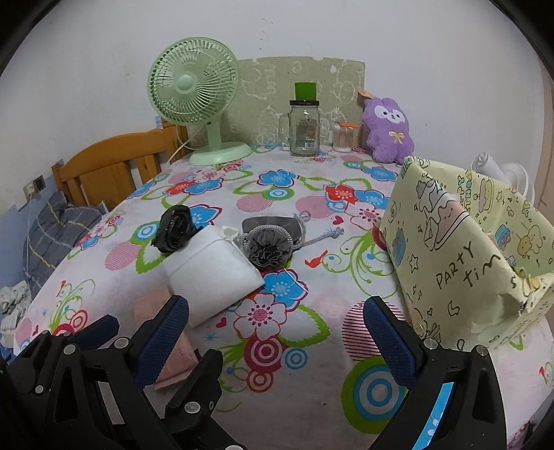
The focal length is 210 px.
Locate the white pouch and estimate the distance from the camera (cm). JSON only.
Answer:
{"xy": [211, 270], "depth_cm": 16.7}

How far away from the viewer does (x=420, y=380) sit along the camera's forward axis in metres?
0.045

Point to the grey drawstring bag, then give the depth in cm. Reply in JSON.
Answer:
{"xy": [270, 246], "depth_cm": 18.2}

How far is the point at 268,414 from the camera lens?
96 mm

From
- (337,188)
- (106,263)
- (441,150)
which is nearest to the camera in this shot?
(106,263)

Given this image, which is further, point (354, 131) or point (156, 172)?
point (156, 172)

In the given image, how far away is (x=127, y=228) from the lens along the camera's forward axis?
272 mm

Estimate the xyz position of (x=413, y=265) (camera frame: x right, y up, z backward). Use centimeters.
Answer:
(10.6, -2.1, -13.8)

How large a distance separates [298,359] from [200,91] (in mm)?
470

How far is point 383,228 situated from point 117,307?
284 mm

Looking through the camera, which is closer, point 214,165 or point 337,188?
point 337,188

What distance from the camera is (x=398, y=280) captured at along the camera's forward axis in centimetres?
17.5

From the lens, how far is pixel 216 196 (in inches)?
13.06

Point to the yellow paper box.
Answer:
(467,256)

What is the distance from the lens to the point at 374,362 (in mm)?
118

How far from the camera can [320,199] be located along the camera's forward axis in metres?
0.304

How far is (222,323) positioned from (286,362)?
5.8 centimetres

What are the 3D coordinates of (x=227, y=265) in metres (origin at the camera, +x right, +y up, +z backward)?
(-0.039, -0.022, -0.169)

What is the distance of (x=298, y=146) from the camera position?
477mm

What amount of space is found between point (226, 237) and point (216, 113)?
13.89 inches
